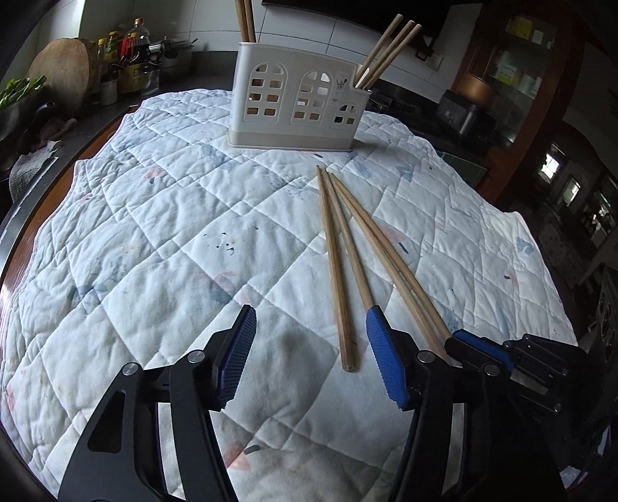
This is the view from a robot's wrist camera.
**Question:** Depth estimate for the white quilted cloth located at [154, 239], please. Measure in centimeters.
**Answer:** 16.1cm

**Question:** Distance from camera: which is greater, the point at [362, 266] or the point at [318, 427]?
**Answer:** the point at [362, 266]

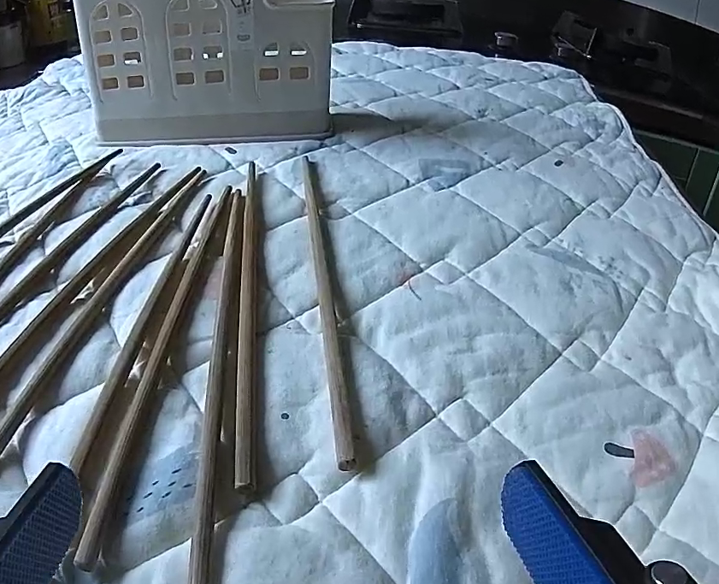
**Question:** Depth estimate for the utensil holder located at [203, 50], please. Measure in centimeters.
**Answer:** 33.3cm

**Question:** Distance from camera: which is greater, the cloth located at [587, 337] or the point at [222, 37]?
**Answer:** the point at [222, 37]

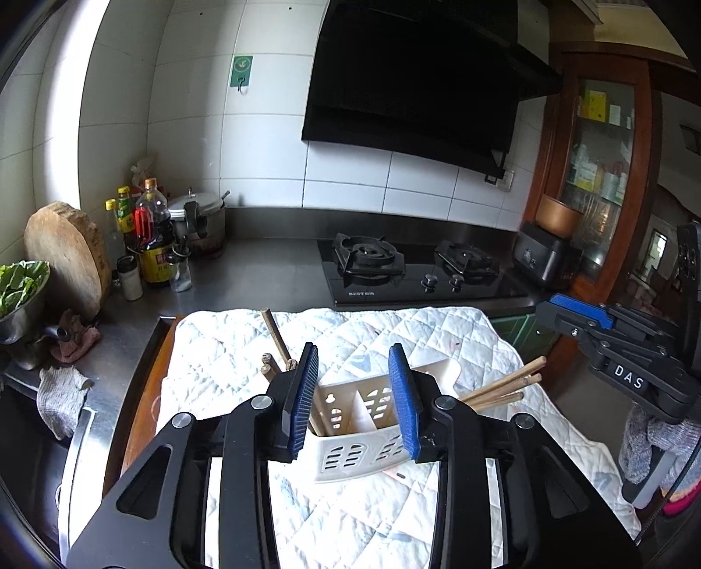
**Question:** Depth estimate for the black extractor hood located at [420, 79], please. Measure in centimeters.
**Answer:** 74.4cm

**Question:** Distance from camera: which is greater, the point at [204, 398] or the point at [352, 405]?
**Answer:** the point at [204, 398]

